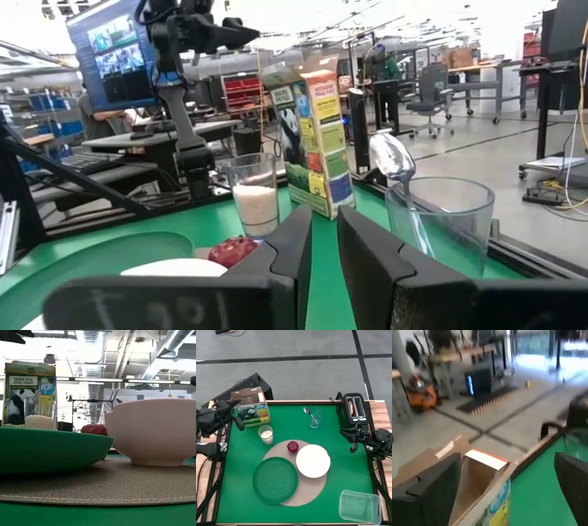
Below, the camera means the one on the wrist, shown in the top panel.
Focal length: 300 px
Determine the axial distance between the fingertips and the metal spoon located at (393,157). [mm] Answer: Close to 198 mm.
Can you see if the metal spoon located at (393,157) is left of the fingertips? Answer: no
